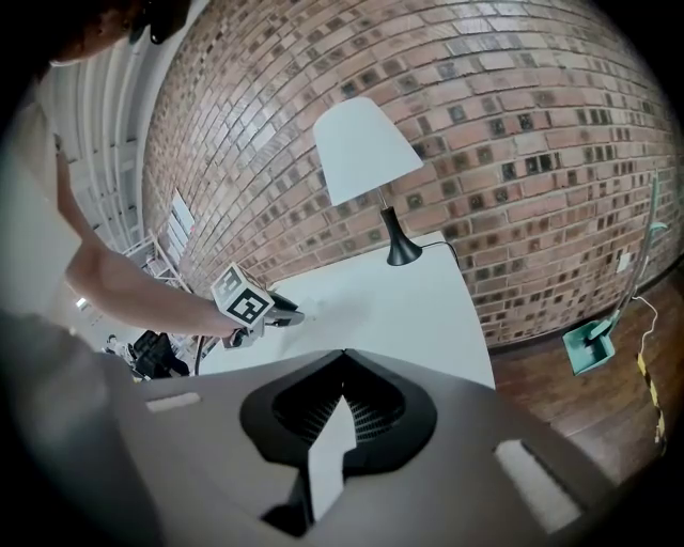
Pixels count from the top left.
depth from camera for the table at (406, 300)
Reply in plain English.

0.278m or so.

What's the depth of the point at (254, 244) in this frame? Reply in plain English.

0.738m or so.

Camera-to-point at (276, 156) range? Reply in plain English.

It's about 0.463m away.

distance from camera to the point at (246, 308)? Reply in plain English.

I'd say 0.230m.

I'm trying to figure out if the point at (228, 191) or the point at (372, 231) is closer to the camera. Which? Reply in plain English.

the point at (372, 231)

